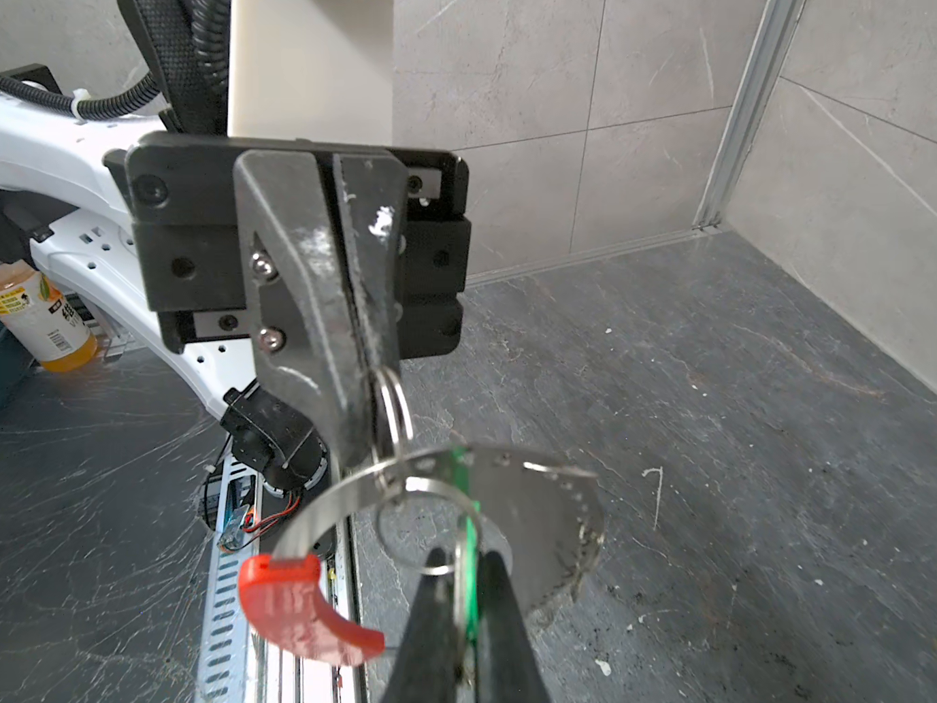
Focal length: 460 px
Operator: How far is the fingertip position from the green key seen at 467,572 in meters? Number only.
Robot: 0.012
